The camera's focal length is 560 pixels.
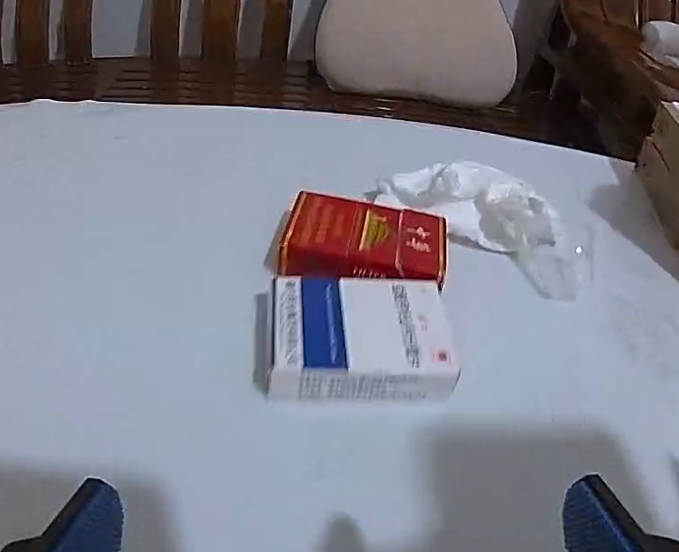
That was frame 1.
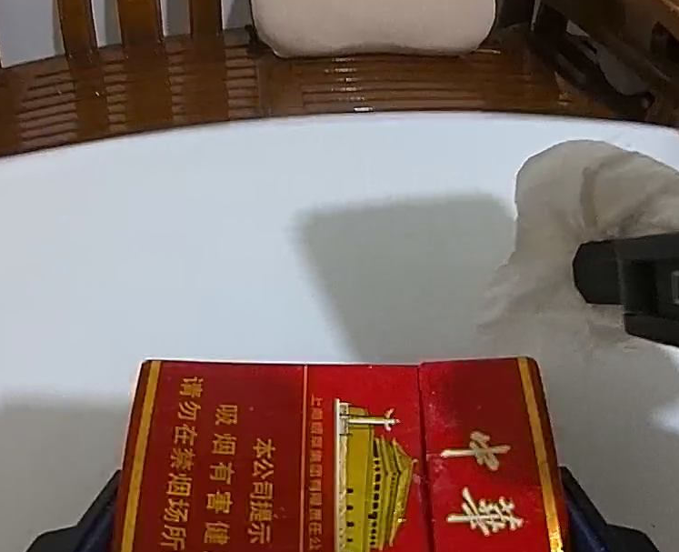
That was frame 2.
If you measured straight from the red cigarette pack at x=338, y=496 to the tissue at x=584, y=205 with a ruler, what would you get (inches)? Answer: 4.1
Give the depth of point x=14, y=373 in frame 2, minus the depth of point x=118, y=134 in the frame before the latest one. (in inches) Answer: -9.2
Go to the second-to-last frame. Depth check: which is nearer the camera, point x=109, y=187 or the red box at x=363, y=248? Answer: red box at x=363, y=248
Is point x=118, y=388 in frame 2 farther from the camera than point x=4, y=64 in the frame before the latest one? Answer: No
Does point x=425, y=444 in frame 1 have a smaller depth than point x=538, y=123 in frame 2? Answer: Yes
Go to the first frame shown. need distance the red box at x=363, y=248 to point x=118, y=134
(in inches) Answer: 9.5
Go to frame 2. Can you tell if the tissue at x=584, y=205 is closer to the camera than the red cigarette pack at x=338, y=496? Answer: No
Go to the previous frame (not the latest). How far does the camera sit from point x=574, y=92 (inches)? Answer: 49.1
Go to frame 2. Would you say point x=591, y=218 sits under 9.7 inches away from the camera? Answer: Yes
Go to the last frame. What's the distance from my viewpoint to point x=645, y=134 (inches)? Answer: 12.5
